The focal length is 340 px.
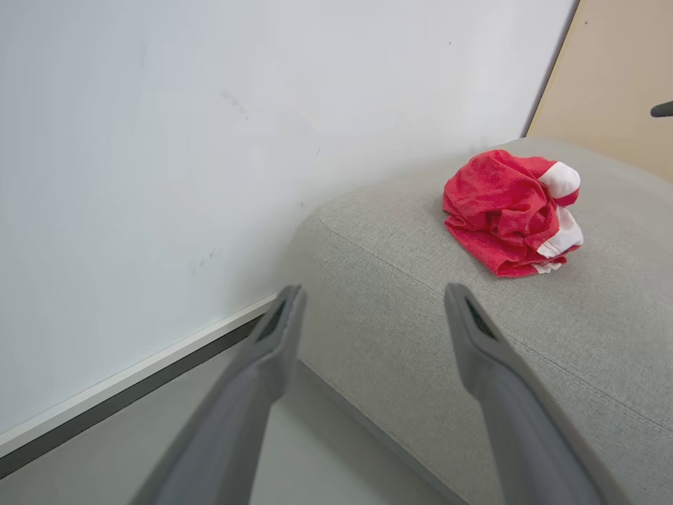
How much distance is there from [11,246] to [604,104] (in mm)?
1682

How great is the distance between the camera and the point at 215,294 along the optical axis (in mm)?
596

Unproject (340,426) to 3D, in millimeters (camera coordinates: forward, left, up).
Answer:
(558, -6, -293)

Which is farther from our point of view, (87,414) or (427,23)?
(427,23)

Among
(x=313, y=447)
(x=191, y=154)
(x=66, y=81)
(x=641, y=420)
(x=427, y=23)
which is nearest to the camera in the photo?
(x=641, y=420)

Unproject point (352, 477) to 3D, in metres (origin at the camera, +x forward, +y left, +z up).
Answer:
(0.493, -0.023, -0.339)

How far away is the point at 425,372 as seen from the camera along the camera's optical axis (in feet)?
1.190

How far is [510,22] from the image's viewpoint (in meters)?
0.911

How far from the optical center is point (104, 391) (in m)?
0.497

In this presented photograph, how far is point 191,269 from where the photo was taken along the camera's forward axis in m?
0.534

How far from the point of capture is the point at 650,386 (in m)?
0.271

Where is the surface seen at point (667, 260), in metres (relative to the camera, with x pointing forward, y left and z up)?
(0.416, -0.452, -0.010)

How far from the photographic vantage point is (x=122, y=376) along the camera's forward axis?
0.515 m

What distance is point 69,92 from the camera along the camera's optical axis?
1.106 feet

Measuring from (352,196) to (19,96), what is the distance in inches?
14.21

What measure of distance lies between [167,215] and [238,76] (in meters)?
0.202

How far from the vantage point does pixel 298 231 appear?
49.2 cm

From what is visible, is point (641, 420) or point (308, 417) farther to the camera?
point (308, 417)

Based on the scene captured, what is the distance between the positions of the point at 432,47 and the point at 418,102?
0.356ft

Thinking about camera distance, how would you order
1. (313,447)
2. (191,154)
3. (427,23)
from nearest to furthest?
(191,154) < (313,447) < (427,23)

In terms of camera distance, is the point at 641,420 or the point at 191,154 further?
the point at 191,154

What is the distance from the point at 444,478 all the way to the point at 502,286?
251 millimetres

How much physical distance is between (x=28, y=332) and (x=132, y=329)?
12.2 cm
